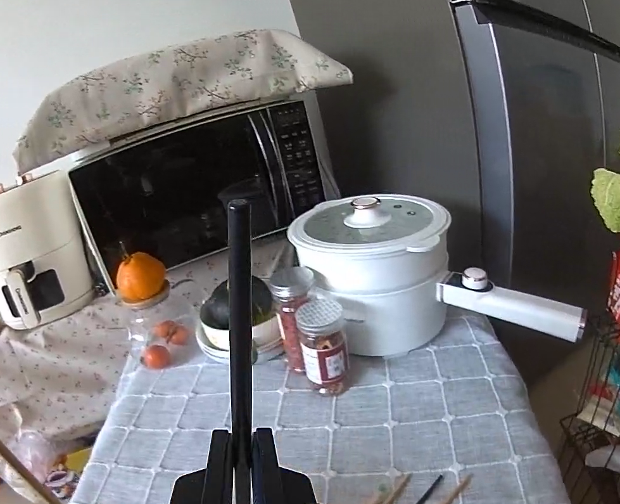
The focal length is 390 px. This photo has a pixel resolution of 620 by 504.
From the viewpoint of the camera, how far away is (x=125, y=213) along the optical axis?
623mm

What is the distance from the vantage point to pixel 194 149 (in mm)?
648

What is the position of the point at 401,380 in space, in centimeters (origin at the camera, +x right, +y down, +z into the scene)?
(12.7, 16.6, 49.4)

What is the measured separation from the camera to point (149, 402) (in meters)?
0.518

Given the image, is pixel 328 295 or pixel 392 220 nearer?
pixel 328 295

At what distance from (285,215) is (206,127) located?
8.92 inches

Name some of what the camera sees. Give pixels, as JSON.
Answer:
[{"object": "black chopstick", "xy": [240, 301]}]

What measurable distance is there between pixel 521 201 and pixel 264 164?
453mm

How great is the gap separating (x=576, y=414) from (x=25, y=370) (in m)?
1.017

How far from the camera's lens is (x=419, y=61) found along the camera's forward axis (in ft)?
2.085

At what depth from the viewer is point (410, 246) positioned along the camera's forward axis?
0.456 metres

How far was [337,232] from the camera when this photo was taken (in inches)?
21.14

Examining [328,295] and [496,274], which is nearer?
[328,295]

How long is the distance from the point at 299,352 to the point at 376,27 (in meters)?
0.641

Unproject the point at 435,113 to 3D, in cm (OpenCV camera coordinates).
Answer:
(23.2, -26.0, 66.0)

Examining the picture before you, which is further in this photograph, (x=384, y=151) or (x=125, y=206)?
(x=384, y=151)

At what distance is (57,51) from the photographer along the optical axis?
0.723 meters

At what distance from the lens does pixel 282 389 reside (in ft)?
1.688
